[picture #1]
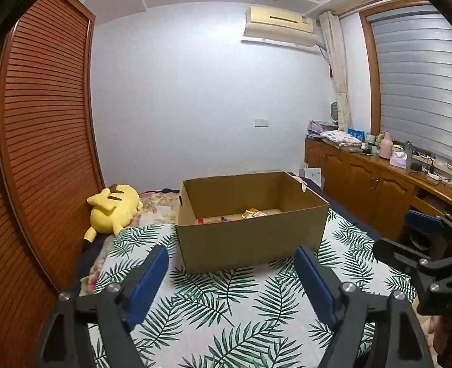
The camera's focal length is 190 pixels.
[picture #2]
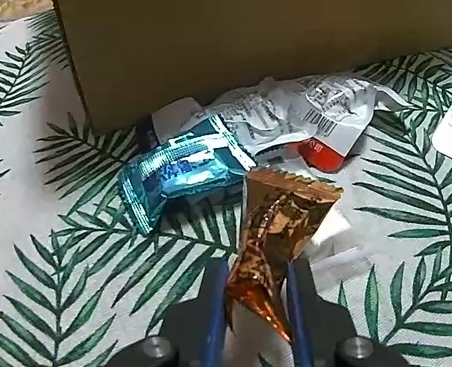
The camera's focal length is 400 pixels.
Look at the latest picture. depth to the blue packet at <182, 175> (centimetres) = 17
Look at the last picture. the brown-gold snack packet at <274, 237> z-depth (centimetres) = 12
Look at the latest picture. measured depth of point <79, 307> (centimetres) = 16
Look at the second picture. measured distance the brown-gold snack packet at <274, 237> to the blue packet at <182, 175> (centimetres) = 7
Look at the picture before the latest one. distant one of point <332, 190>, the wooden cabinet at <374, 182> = point <332, 190>
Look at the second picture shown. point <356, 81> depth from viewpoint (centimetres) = 22
